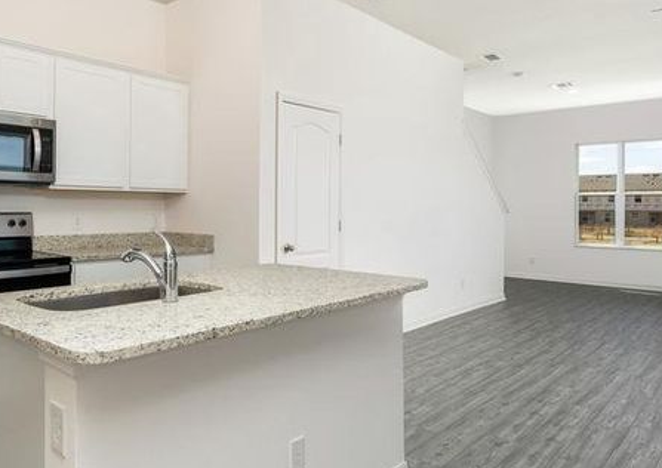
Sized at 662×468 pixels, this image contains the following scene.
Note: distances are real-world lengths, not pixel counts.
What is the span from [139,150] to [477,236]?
184 inches

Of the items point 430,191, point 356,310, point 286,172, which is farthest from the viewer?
point 430,191

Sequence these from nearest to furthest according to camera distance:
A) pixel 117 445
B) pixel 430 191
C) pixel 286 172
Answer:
pixel 117 445 < pixel 286 172 < pixel 430 191

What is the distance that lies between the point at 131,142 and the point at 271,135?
1.07 m

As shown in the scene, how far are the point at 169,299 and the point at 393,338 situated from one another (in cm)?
116

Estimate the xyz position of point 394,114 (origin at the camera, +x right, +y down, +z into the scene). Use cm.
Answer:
(59, -120, 554)

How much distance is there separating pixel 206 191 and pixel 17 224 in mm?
1427

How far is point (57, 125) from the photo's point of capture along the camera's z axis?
3.39 metres

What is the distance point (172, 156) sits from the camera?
4.18 metres

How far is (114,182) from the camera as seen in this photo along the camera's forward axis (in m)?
3.78

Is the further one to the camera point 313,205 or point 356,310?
point 313,205

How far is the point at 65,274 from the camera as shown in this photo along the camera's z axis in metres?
3.22

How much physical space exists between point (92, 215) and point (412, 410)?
271cm

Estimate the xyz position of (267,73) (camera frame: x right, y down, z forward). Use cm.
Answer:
(-48, -118, 387)

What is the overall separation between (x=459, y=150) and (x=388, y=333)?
15.4 ft

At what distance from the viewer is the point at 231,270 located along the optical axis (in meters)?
2.68

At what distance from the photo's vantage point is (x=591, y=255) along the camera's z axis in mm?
9722

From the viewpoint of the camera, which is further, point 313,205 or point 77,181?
point 313,205

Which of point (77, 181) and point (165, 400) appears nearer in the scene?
point (165, 400)

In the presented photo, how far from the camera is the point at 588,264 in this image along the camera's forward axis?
32.0 ft

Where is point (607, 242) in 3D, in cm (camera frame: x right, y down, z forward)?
(438, 10, 975)

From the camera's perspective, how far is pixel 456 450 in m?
3.06

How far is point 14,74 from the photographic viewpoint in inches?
124
